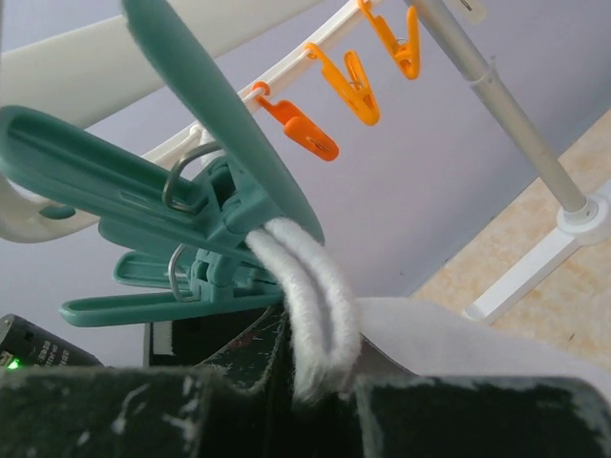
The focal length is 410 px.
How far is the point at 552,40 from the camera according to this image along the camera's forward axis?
54.5 cm

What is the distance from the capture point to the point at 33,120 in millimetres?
91

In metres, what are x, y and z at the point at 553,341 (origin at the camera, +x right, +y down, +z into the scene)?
(0.271, 0.123, 0.439)

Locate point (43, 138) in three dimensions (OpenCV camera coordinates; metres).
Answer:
(-0.058, -0.020, 0.093)

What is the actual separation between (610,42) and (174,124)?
0.60 meters

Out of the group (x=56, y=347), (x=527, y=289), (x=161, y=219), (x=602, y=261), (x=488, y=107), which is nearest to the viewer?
(x=161, y=219)

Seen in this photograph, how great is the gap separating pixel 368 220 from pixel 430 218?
0.10 metres

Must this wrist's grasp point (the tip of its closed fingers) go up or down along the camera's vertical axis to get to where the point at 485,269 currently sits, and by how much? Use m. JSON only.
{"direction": "down", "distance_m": 0.035}

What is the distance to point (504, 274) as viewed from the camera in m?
0.52

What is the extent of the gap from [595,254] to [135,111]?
565 millimetres

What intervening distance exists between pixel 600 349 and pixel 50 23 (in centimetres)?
65.5

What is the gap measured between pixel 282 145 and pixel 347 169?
100mm

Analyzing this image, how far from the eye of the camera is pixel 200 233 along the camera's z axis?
111mm

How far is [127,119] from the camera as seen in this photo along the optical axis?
506 millimetres

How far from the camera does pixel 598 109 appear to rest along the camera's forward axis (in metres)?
0.60

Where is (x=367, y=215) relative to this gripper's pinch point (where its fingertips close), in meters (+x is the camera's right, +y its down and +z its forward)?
(0.093, -0.042, 0.472)

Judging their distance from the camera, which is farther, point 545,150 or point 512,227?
point 512,227

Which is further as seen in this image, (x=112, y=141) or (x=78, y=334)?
(x=78, y=334)

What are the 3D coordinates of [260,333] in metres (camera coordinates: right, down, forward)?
(-0.010, 0.024, 0.095)

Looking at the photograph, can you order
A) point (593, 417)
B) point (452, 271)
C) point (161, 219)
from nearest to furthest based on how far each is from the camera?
point (593, 417) → point (161, 219) → point (452, 271)

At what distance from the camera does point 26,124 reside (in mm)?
91

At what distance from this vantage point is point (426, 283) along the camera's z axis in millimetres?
631

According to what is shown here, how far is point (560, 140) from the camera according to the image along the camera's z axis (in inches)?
23.99

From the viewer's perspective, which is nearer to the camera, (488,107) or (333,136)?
(488,107)

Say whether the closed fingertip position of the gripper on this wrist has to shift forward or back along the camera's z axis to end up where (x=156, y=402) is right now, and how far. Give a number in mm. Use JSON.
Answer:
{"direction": "back", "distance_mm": 117}

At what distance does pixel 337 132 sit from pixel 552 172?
26.2 cm

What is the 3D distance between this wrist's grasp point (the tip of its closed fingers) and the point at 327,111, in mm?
430
